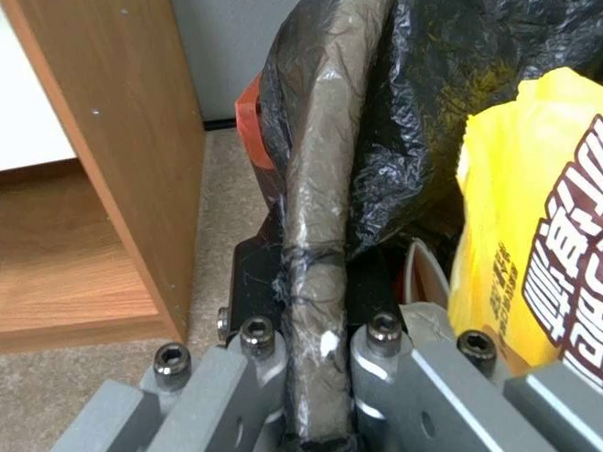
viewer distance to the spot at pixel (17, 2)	11 inches.
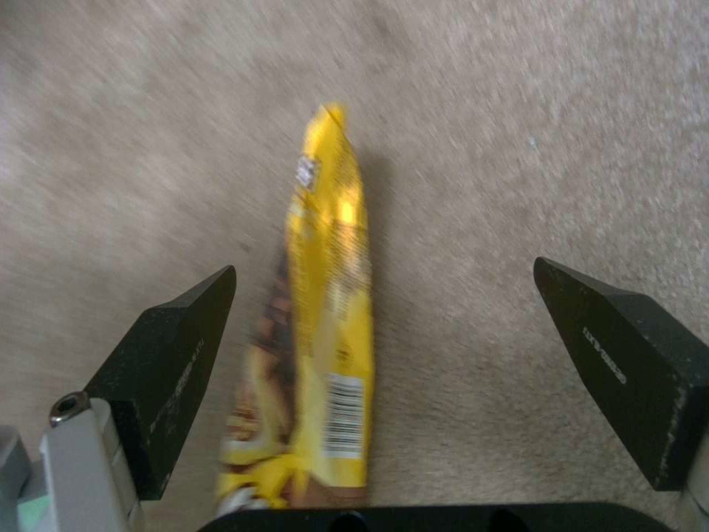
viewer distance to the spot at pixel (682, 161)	8 inches.
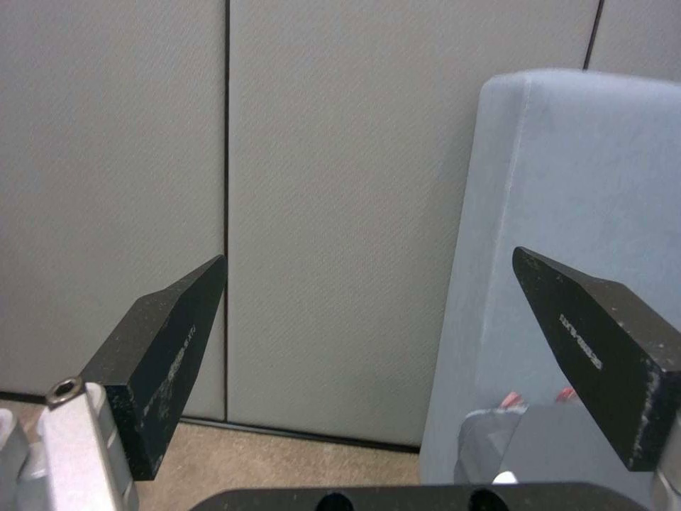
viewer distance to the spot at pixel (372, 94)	19 inches.
